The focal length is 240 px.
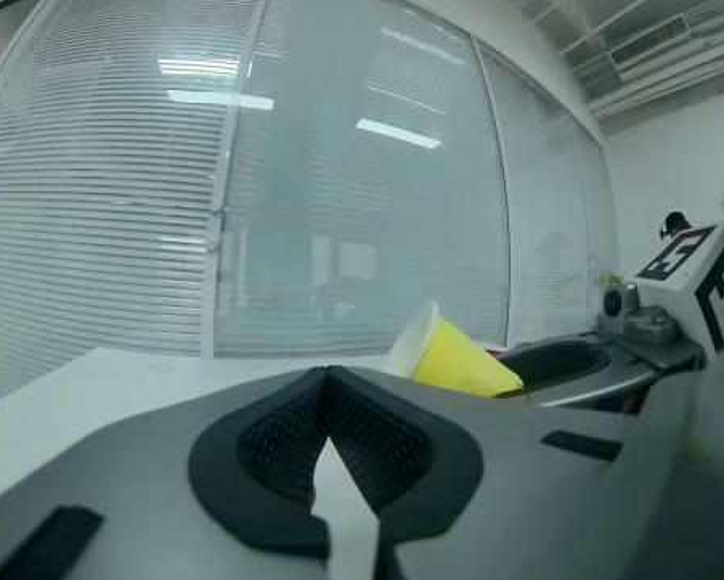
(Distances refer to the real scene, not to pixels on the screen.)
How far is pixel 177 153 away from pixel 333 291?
1.840 ft

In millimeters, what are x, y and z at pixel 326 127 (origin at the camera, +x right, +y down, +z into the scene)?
(-91, -475, 608)

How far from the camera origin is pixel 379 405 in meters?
0.085

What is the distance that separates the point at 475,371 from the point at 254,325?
55.7cm

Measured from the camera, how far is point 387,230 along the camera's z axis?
718mm

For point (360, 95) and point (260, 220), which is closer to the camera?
point (260, 220)

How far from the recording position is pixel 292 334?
2.041 ft

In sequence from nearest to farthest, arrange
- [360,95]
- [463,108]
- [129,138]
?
[129,138] < [360,95] < [463,108]

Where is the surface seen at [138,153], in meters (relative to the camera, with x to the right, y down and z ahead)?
(-0.565, -0.335, 0.395)

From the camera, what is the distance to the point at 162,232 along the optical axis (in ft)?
1.484

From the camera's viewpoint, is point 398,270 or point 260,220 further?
point 398,270

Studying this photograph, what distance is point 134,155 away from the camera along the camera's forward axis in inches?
15.36

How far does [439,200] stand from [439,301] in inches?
13.52

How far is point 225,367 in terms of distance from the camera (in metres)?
0.492

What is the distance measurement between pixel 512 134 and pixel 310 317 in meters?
1.312

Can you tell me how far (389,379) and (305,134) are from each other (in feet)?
2.279

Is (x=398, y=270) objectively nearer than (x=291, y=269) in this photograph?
No

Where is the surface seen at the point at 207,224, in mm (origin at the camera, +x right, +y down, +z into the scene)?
(-372, -153, 497)

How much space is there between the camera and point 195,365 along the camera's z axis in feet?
1.515

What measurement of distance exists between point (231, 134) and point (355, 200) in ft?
1.283

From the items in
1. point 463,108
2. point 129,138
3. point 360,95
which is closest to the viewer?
point 129,138

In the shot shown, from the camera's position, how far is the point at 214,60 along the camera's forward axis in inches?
17.20

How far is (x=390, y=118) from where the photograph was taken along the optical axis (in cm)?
69.8
